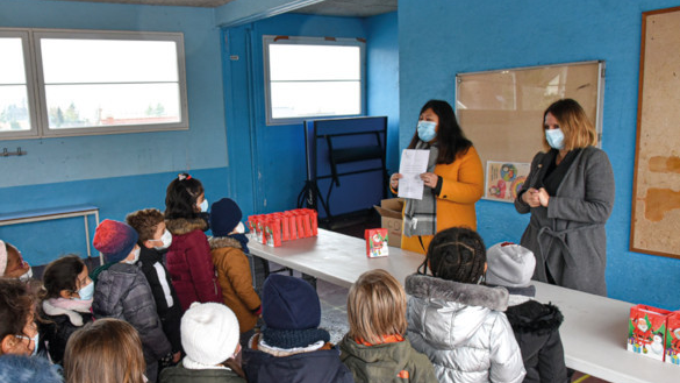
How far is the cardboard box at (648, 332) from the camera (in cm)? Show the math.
Edge pixels: (650, 306), (645, 356)
Physical size ≈ 15.6 cm
Size in the image = √((650 − 645)² + (356 − 306)²) = 50 px
Focal length ≈ 570 px
Depth = focal length × physical size ÷ size in the image = 570 × 15.6 ÷ 50 = 177.8 cm
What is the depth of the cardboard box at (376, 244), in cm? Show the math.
Edge pixels: (377, 228), (377, 257)
Physical size ≈ 16.3 cm
Size in the image = 257 − 228 = 29 px
Depth = focal length × physical size ÷ size in the image = 570 × 16.3 ÷ 29 = 320.4 cm
